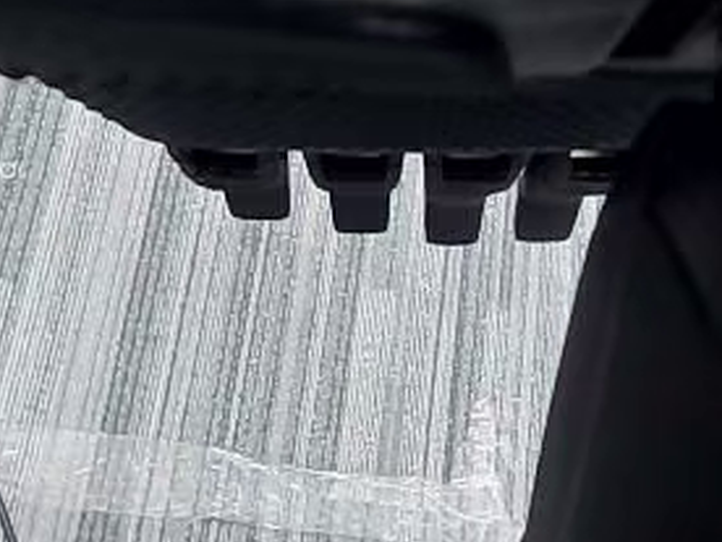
Report the depth value at the surface at (508, 22). Answer in a sentence. Answer: The distance between the lens and the surface at (508, 22) is 4.6 centimeters.
Estimate how far the surface at (184, 216) lies from the surface at (291, 271) in the physical scene. Answer in a sentence. Answer: The distance from the surface at (291, 271) to the surface at (184, 216) is 9.7 centimeters.
How far do you reckon the surface at (92, 464) is from the surface at (508, 22)? Answer in a sentence. Answer: The Euclidean distance from the surface at (92, 464) to the surface at (508, 22) measures 58.8 centimeters.
